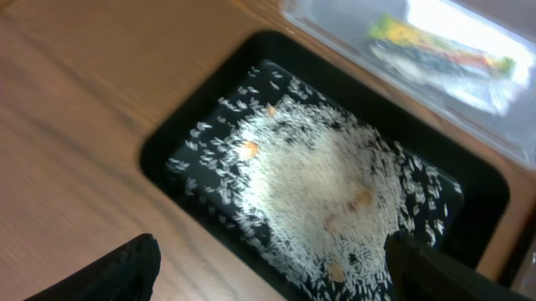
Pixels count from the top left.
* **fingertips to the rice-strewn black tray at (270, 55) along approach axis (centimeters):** 24.6
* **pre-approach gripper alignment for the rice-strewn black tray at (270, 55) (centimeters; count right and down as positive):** 0.1, -3.5
